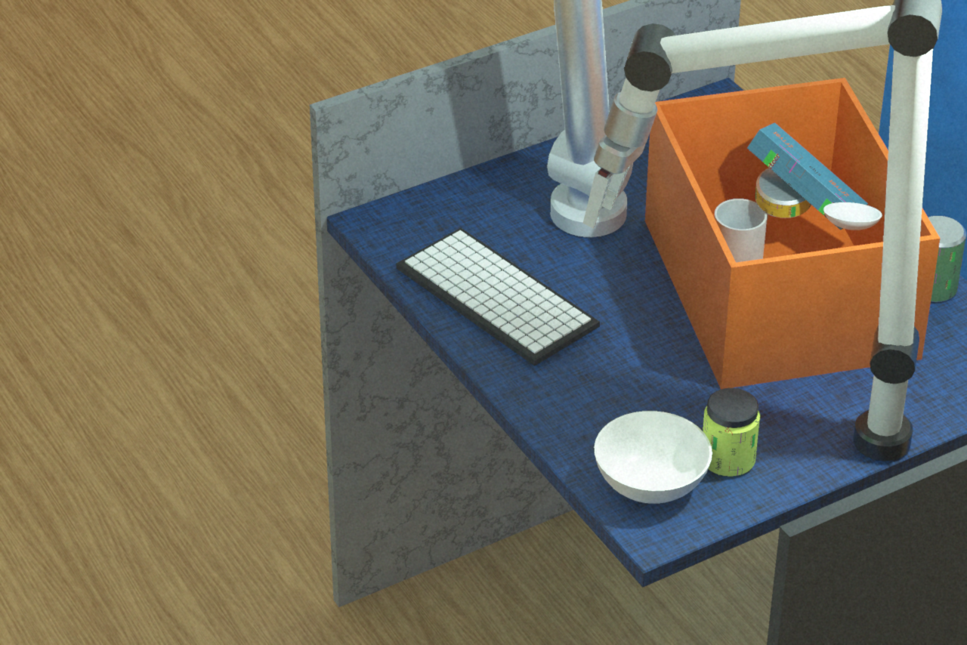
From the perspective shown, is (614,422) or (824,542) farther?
(614,422)

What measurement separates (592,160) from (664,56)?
0.623 m

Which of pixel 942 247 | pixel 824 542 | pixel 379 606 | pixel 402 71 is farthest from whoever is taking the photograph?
pixel 402 71

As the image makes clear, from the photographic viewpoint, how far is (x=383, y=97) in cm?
379.2

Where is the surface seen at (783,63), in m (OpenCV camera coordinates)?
(0.680, -0.588, 5.722)

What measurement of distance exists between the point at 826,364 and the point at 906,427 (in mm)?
179

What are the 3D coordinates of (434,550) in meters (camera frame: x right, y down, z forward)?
(-0.086, 0.404, 4.463)

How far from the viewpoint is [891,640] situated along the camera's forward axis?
3130 millimetres

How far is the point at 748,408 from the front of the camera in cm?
337.8

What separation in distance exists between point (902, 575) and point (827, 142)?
0.970 m

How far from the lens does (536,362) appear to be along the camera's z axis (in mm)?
3598

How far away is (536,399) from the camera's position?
11.640 feet

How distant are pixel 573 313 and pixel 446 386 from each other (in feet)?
2.001

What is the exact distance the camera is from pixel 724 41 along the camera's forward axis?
312.2 cm

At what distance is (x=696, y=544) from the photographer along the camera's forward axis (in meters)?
3.328

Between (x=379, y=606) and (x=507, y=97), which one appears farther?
(x=379, y=606)

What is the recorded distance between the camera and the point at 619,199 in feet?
12.628
